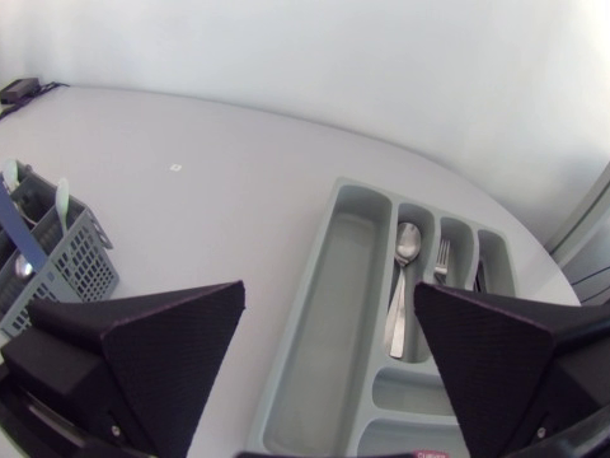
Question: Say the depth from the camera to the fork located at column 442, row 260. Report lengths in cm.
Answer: 38.3cm

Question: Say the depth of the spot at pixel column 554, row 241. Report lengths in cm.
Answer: 46.2cm

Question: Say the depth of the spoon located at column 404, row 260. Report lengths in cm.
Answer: 37.0cm

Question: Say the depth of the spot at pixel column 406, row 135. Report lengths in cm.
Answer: 60.9cm

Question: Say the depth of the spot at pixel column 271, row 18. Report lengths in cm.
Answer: 48.3cm

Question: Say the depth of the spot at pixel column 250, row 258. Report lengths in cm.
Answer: 35.6cm

